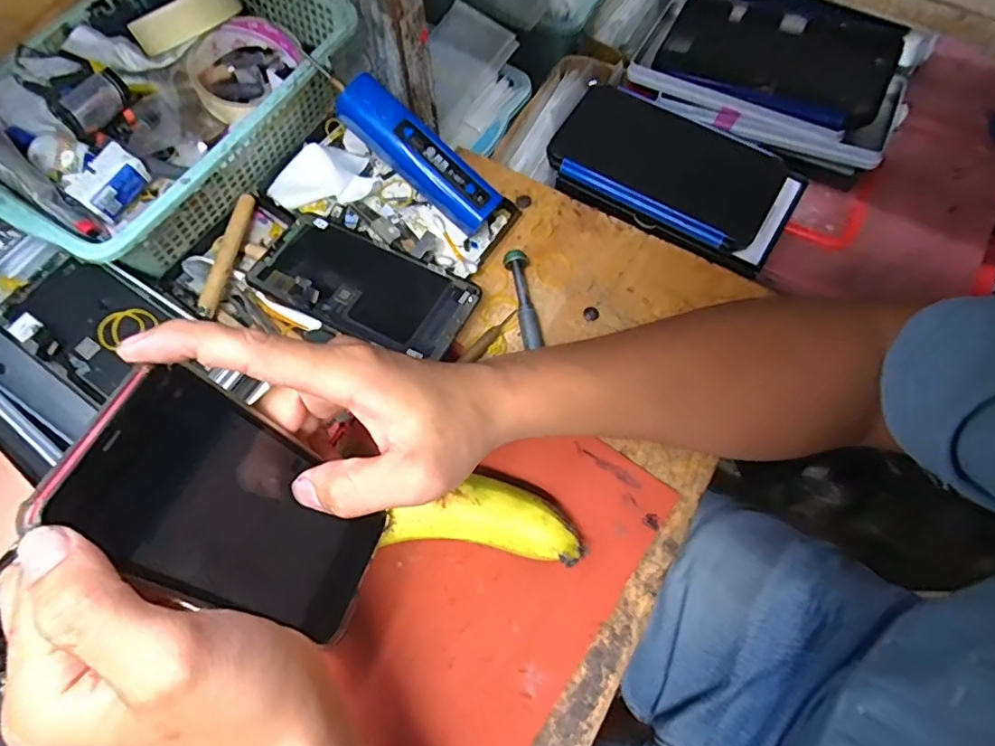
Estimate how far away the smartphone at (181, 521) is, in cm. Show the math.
Opposite edges: (65, 452), (357, 593)
Real size across the view ≈ 14.3 cm
Apparent size = √((357 - 65)² + (593 - 452)²) = 324 px
Focal length ≈ 550 px
Depth = focal length × real size / apparent size = 550 × 14.3 / 324 = 24.3 cm
